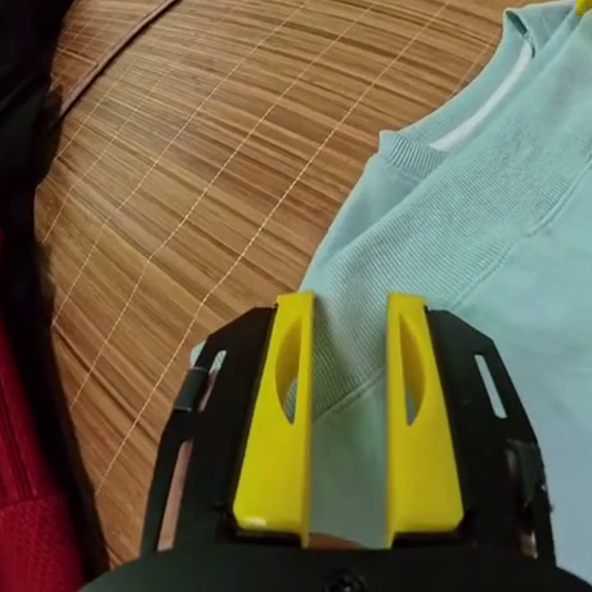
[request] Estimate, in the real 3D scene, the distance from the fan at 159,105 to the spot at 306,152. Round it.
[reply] Fan not found
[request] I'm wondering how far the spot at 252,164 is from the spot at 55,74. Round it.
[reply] Roughly 37 cm
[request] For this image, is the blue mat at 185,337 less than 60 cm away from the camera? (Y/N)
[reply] No blue mat in view
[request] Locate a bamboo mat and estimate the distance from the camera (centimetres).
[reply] 261,62, 28 cm
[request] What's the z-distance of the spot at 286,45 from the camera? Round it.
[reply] Roughly 28 cm
